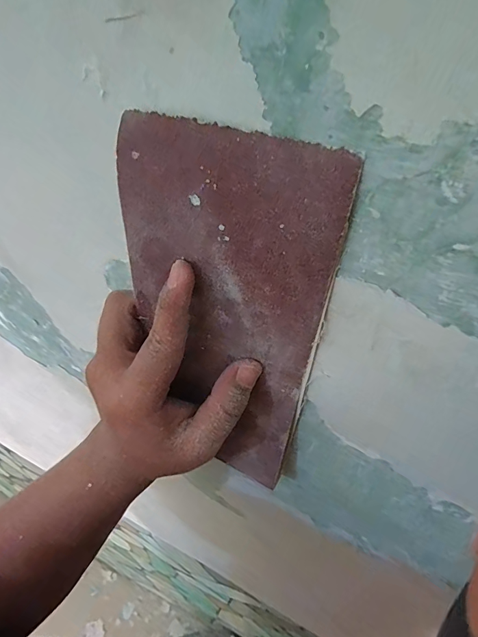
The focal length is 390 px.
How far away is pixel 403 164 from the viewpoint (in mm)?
130

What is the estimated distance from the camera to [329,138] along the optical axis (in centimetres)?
13.5

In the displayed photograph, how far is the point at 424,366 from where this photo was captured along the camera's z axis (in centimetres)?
18.5

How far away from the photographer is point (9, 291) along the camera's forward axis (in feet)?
1.10

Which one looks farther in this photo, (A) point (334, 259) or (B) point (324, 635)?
(B) point (324, 635)

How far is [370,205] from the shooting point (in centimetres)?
14.6

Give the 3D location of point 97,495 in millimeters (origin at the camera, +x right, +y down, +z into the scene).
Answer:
(-99, 124, 276)

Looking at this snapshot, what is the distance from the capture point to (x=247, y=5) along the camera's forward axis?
120 mm

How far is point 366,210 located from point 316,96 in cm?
4.4

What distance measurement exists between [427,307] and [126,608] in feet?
5.94

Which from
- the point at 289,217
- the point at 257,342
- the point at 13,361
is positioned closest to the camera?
the point at 289,217

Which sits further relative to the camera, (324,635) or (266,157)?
(324,635)

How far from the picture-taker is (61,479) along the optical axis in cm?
29.1

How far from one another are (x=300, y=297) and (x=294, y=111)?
0.257 ft

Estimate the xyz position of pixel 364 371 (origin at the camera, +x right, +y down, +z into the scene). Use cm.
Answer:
(6.6, 2.8, 20.6)

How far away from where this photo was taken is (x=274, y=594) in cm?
77.5

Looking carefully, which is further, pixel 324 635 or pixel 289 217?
pixel 324 635

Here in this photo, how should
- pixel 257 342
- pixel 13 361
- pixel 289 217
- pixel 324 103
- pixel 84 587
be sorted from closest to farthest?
pixel 324 103 < pixel 289 217 < pixel 257 342 < pixel 13 361 < pixel 84 587

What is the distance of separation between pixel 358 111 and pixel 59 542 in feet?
1.11

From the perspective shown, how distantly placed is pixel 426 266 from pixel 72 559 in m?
0.34

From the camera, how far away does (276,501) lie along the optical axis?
377mm

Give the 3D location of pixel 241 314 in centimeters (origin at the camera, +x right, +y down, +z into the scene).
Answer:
(0.1, -0.2, 20.6)

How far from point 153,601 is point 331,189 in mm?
1820
